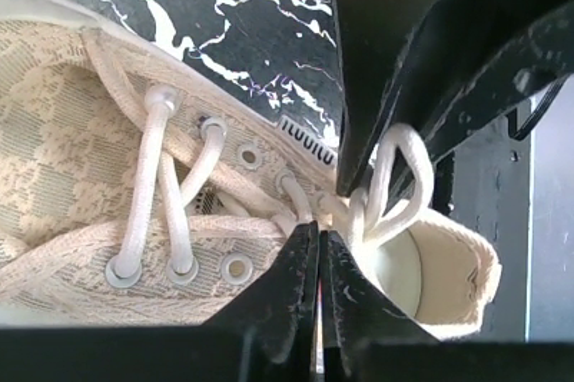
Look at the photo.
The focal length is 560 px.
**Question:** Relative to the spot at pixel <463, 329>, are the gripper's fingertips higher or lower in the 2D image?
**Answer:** Higher.

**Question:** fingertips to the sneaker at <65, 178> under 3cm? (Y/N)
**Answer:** N.

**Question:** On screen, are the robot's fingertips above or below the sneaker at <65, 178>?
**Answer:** Below.

